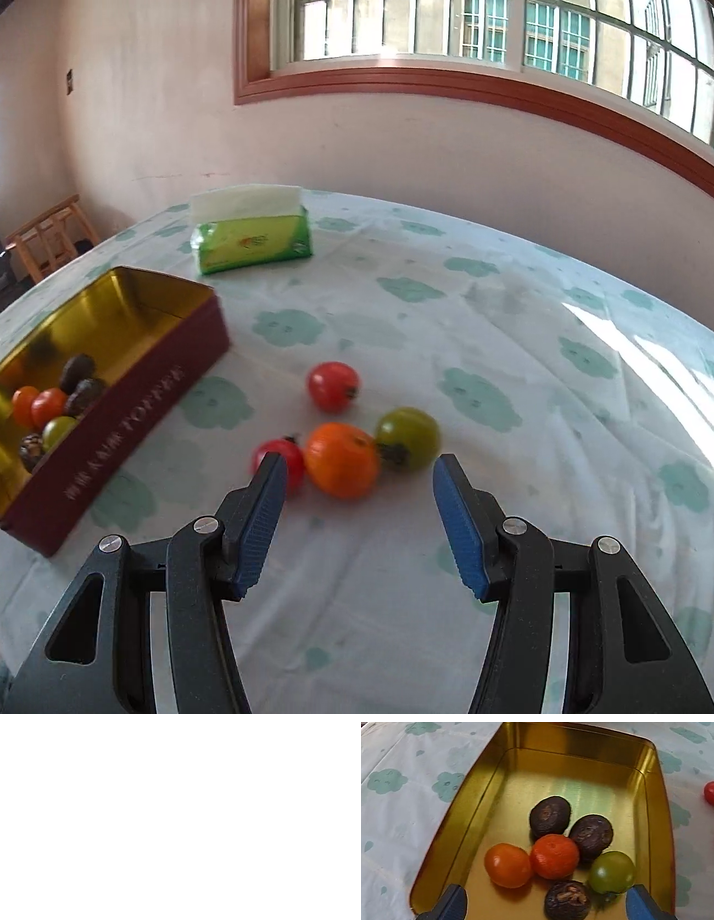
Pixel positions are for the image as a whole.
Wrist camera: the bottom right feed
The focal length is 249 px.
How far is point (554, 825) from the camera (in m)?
0.21
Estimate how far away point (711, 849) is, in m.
0.23
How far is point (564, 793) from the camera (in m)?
0.27
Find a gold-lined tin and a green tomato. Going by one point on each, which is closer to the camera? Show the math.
Gold-lined tin: at (580, 741), depth ≈ 28.0 cm
Green tomato: at (611, 872), depth ≈ 17.8 cm
Comparison: 17.8 < 28.0
Closer to the camera: green tomato
